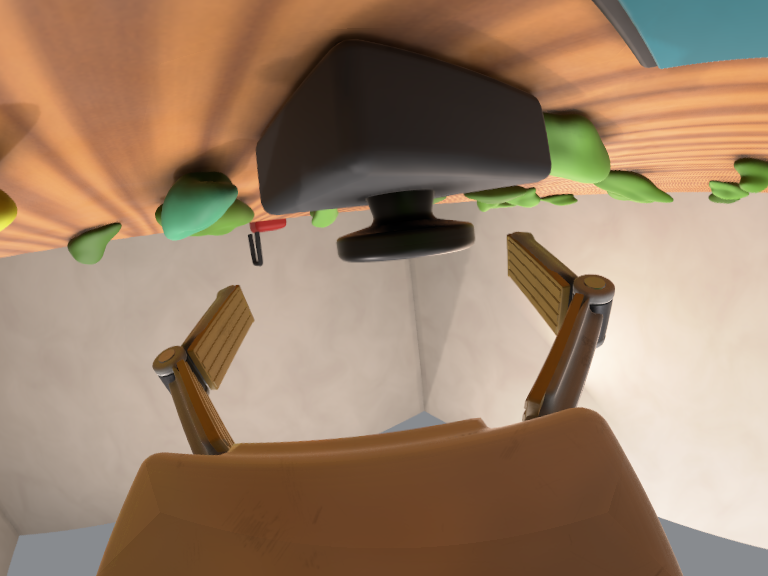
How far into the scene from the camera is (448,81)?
94 mm

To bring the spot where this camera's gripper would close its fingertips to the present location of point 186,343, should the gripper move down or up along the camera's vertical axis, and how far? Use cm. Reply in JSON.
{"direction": "down", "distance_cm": 2.9}

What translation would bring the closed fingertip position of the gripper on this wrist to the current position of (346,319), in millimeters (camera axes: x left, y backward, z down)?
(294, -2460, 257)

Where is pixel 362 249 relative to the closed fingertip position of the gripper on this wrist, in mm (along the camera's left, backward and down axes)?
(3, 41, -10)

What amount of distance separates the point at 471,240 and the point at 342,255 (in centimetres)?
5.7

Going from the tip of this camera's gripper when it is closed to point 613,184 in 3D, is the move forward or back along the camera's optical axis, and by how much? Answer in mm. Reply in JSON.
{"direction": "forward", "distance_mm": 230}

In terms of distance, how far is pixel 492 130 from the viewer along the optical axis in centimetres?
10.7

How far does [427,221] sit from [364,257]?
31 millimetres

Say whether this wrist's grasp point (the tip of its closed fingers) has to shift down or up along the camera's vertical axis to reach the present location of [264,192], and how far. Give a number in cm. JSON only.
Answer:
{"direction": "up", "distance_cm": 4.2}

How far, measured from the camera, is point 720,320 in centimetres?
97.5

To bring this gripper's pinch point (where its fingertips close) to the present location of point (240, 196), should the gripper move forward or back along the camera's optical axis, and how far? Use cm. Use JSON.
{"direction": "forward", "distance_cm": 16.9}

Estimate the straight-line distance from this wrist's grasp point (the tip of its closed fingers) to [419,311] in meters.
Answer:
2.810

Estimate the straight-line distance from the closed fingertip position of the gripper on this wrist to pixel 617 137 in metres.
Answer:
0.231

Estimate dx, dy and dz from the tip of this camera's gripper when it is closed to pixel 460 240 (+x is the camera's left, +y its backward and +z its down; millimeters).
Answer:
(-37, 40, -14)

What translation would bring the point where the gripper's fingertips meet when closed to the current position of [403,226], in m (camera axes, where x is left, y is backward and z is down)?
(-0.014, 0.041, -0.020)

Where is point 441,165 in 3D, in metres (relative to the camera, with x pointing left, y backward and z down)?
(-0.018, -0.097, -0.038)

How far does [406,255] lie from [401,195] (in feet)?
0.097

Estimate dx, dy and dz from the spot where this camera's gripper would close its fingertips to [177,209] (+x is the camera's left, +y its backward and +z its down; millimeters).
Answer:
(121, -1, -43)

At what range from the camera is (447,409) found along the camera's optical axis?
2.885 m

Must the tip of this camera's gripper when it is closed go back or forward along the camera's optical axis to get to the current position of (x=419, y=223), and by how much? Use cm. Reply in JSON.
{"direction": "back", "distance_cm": 3.8}
